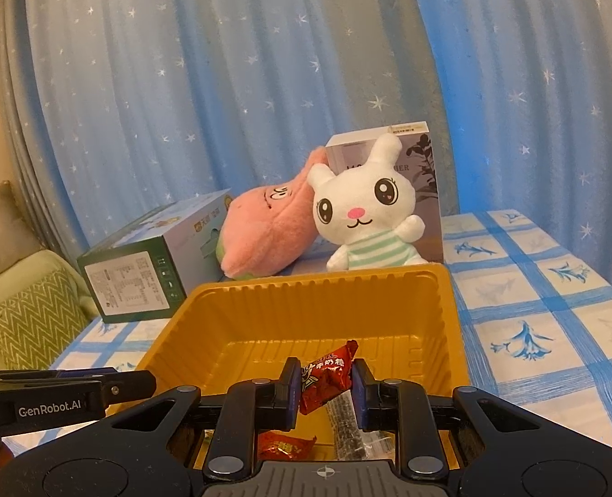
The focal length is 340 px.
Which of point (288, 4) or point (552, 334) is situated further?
point (288, 4)

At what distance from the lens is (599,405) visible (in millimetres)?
173

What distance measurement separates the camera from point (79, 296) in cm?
110.4

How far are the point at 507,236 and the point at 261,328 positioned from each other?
0.394 metres

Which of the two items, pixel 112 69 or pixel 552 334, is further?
pixel 112 69

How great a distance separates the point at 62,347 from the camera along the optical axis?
926 mm

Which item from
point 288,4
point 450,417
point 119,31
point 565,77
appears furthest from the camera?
point 119,31

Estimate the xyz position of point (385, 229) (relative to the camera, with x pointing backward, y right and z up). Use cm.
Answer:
(-36.2, 8.5, 2.1)

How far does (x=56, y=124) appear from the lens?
3.151ft

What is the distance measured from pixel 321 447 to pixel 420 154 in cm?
34.1

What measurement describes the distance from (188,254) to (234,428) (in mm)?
448

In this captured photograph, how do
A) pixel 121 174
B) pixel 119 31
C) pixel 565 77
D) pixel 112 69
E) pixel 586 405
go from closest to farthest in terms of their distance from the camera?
pixel 586 405 → pixel 565 77 → pixel 119 31 → pixel 112 69 → pixel 121 174

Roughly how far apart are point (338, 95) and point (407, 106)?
0.145 meters

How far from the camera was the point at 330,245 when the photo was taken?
574 mm

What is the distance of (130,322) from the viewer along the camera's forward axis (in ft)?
1.631

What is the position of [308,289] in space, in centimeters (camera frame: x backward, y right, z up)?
(-33.1, 0.2, -4.0)

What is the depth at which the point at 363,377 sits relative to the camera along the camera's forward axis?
0.348ft

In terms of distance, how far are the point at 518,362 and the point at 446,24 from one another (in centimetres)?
58.7

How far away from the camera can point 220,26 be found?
60.9 cm

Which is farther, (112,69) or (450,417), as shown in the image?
(112,69)

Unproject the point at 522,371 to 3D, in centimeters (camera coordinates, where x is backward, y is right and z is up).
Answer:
(-23.8, 18.8, -10.3)

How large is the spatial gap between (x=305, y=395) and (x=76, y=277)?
140.3cm

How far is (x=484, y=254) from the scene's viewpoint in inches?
17.14
